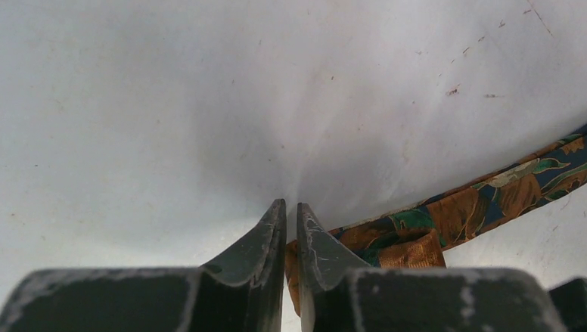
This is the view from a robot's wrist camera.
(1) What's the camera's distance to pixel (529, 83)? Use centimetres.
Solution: 19.7 cm
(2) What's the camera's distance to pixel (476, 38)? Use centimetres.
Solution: 17.1 cm
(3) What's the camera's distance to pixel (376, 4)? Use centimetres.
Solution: 14.3 cm
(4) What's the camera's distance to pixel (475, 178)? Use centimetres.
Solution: 20.3 cm
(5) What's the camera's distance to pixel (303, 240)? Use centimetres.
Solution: 9.6 cm
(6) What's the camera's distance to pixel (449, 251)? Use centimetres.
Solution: 21.5 cm
